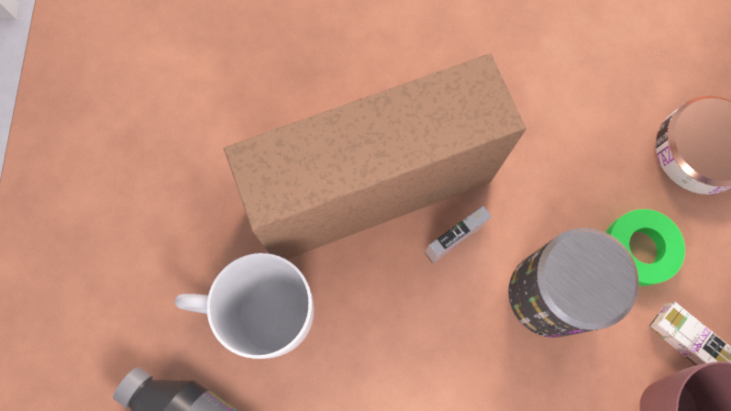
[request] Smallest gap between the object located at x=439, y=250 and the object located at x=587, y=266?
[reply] 4.5 cm
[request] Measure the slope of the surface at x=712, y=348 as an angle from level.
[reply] 0°
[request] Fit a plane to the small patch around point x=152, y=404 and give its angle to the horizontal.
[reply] 33°
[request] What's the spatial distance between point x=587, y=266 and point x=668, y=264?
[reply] 13.7 cm
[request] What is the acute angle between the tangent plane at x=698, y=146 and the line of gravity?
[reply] 90°
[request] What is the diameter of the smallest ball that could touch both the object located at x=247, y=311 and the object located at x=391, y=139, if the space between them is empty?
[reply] 0.8 cm
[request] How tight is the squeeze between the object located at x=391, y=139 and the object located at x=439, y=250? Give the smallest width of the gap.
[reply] 2.4 cm
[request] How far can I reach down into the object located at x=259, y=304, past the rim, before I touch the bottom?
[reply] 9.3 cm
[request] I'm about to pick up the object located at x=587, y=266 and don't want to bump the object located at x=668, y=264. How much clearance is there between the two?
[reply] 2.3 cm
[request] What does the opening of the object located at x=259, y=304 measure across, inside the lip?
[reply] 7.1 cm
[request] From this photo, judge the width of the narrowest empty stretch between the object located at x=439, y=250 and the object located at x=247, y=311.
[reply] 10.4 cm
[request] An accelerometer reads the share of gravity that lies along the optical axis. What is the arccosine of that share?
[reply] 14°
